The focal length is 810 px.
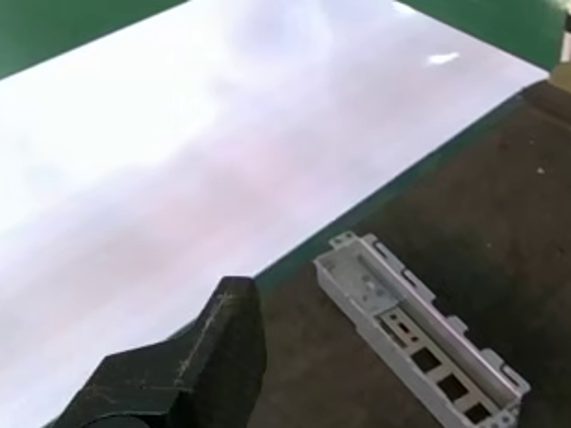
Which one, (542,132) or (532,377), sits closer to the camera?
(532,377)

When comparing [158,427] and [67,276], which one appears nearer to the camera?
[158,427]

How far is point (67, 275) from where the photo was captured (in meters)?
0.574

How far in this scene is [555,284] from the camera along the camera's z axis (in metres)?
0.407

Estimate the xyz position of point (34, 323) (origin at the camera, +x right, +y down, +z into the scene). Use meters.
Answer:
(-0.151, 0.069, 0.547)

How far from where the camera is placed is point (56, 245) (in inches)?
23.40

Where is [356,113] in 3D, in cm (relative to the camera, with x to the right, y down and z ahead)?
(6.3, -8.5, 69.7)

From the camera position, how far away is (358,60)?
75.1cm

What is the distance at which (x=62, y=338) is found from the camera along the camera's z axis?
1.765 ft

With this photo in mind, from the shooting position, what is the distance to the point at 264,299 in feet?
1.381

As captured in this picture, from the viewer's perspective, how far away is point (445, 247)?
43.1cm

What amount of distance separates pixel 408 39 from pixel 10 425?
1.586ft

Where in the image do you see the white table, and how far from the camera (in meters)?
[19, 215], 0.614 meters

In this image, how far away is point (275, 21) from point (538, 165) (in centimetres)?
38.8

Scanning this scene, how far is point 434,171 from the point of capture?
0.474m

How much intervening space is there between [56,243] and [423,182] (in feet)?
0.873

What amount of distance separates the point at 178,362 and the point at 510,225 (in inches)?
13.29

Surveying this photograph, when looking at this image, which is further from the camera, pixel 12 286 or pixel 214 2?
pixel 214 2
